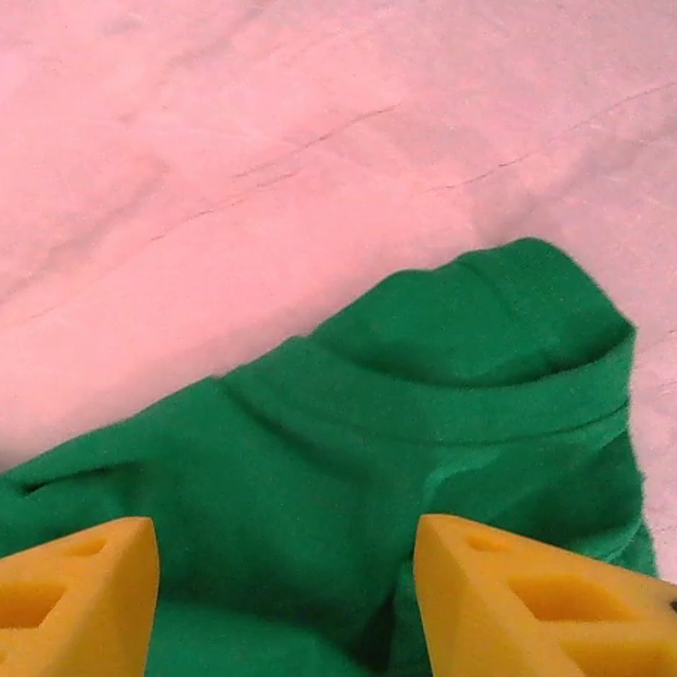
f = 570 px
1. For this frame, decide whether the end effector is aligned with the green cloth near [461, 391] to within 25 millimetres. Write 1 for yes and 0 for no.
0
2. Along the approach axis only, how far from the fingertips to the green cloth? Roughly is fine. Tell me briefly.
76 millimetres forward.
